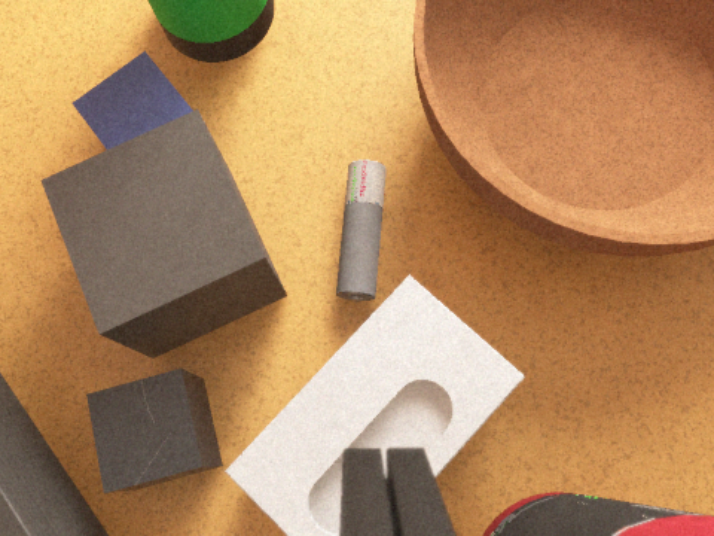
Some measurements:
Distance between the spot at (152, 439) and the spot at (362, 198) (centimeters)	11.0 cm
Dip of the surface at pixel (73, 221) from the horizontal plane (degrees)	0 deg
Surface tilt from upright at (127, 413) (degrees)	90 deg
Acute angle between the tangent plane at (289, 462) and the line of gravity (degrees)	90 deg
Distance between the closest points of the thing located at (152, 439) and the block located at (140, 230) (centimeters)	1.2 cm
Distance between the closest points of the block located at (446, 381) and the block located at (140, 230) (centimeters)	3.4 cm
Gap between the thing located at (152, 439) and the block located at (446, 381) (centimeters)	1.0 cm
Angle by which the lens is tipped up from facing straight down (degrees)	15 deg
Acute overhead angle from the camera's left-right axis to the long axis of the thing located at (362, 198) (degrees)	85 deg
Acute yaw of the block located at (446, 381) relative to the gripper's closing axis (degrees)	46 deg
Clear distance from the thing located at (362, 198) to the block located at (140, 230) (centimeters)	1.8 cm
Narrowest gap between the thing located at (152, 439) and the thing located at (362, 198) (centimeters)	5.7 cm
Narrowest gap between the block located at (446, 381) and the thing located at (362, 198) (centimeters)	0.9 cm
